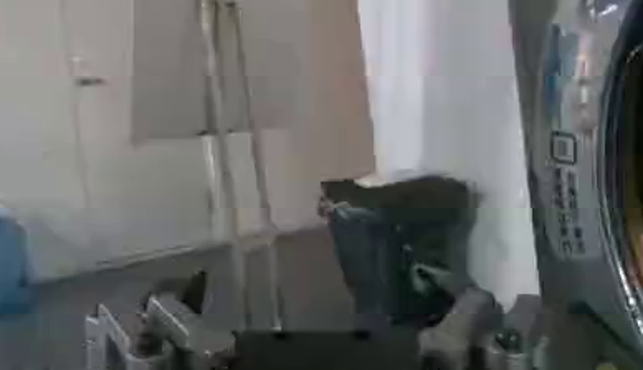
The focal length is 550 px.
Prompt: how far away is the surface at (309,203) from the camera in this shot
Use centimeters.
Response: 352.2

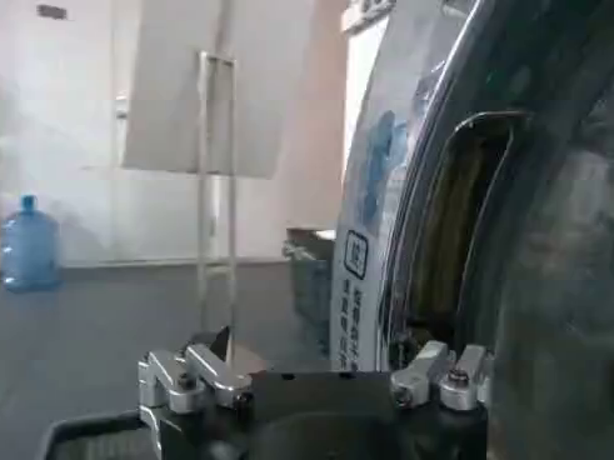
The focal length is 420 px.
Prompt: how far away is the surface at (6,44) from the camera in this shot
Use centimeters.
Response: 263.2

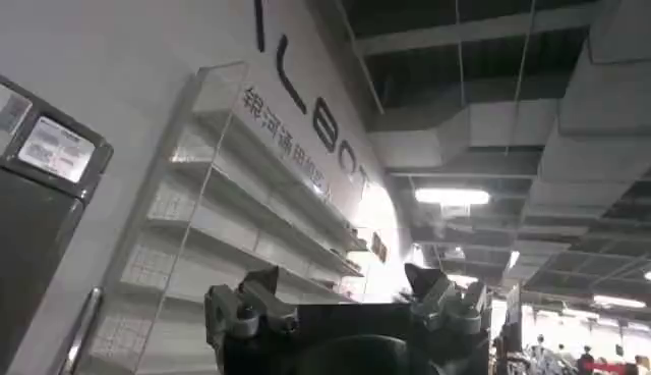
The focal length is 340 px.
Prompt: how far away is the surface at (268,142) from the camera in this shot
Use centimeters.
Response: 290.1

